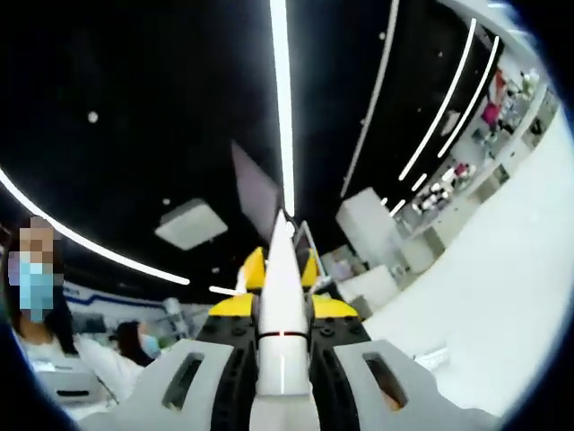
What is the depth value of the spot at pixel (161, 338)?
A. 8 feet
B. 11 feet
B.
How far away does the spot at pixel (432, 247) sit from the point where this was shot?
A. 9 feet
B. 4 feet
A.
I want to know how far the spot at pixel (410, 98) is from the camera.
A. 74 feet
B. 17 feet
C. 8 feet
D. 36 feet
C.
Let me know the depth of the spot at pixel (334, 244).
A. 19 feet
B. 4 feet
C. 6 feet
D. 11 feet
A.
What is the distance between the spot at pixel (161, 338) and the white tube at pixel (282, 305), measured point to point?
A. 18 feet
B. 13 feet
A.
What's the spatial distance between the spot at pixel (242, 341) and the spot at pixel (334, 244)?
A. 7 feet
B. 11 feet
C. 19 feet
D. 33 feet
C.
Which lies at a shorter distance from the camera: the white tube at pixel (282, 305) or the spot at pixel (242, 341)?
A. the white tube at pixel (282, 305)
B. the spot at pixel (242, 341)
B.
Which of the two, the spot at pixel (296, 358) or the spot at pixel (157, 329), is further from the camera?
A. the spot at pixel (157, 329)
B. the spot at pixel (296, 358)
A.
